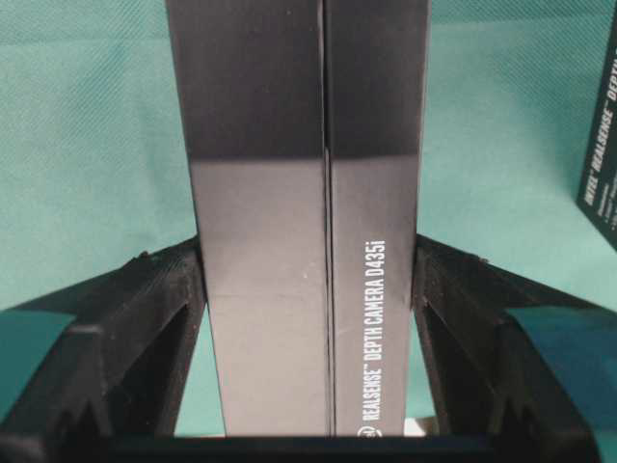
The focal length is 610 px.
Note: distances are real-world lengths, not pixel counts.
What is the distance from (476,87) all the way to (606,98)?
0.056 meters

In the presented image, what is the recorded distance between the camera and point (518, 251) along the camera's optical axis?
30.7cm

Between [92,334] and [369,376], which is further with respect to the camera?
[369,376]

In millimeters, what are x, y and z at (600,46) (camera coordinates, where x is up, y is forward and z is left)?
(74, 251, -124)

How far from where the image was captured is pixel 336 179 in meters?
0.136

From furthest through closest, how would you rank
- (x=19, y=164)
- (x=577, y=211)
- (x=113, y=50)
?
1. (x=577, y=211)
2. (x=19, y=164)
3. (x=113, y=50)

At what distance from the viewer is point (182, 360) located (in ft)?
0.475

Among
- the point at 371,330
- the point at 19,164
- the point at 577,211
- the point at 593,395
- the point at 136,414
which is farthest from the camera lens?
the point at 577,211

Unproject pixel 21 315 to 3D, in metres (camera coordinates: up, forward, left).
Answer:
(-0.014, 0.099, 0.045)

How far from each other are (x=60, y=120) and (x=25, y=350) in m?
0.173

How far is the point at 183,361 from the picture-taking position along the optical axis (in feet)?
0.478

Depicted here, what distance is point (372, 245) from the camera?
14.3 centimetres

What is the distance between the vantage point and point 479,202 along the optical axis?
288 millimetres

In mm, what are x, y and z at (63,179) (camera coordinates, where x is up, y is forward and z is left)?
(20, 259, 99)

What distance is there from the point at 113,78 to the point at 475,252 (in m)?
0.187

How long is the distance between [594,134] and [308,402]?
0.623 feet

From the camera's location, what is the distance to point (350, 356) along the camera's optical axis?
0.154 meters

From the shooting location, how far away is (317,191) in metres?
0.137

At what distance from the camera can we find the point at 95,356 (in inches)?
3.84

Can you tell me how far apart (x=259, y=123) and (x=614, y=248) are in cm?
20.0

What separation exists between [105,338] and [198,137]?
1.93 inches

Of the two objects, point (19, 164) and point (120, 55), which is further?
point (19, 164)
